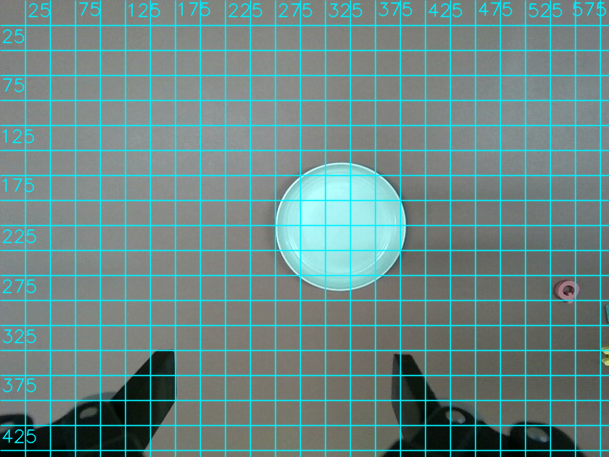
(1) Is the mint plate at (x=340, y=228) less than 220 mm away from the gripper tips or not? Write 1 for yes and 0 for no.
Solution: 0
